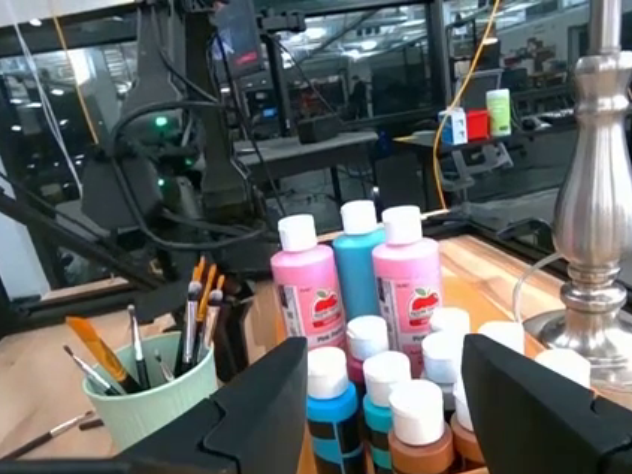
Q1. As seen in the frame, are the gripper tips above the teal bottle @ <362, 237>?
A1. no

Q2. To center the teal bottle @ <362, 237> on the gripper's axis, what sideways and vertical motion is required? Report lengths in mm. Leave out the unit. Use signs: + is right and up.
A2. (1, -55)

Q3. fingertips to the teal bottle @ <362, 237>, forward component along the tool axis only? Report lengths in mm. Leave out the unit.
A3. 276

